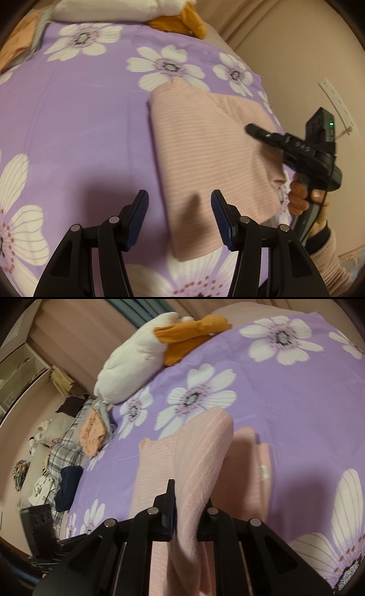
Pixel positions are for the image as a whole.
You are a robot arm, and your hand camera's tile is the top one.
Input: Can you tell how far the purple floral sheet at pixel (80, 127) is from the camera? A rough figure will do. Write numbers in words.
Output: fifteen centimetres
Input: What depth would a depth sensor at the camera report for the spot at (222, 66)? A rough figure will do. Write numbers in words.
Output: forty-five centimetres
Input: Depth check: which is nearer the camera, the spot at (218, 133) or the spot at (173, 194)?
Output: the spot at (173, 194)
Input: Measure how far the spot at (66, 182) and the purple floral sheet at pixel (80, 127) are from each other. A rough figure will do. Write numbers in words.
Output: eight centimetres
Input: Work out how far the spot at (205, 63) is from the spot at (173, 194). A rough figure will do. Write numbers in words.
Output: forty-seven centimetres
Input: camera to the spot at (112, 101) distance pls
A rough figure will do. Write numbers in words.
Output: twenty centimetres
